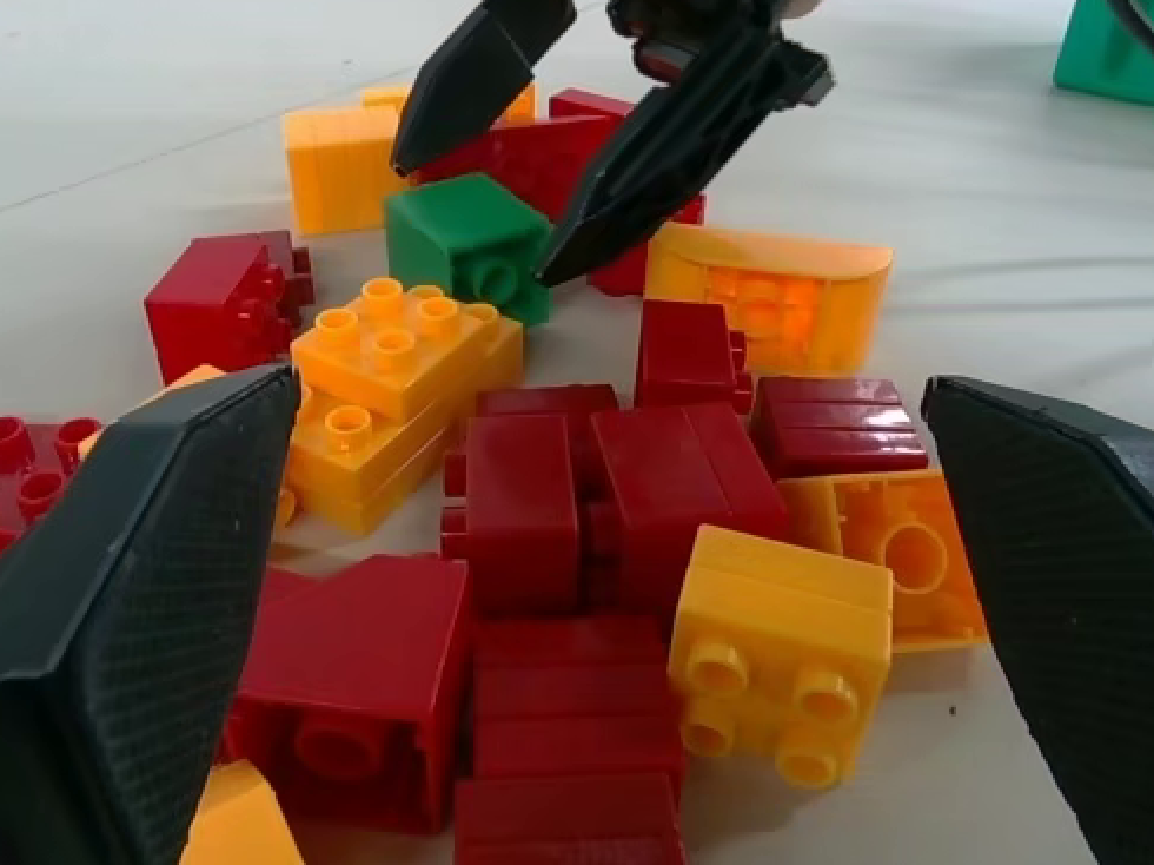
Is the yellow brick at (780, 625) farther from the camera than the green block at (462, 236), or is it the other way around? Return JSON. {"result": "green block"}
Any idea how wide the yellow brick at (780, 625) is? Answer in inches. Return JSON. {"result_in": 1.2}
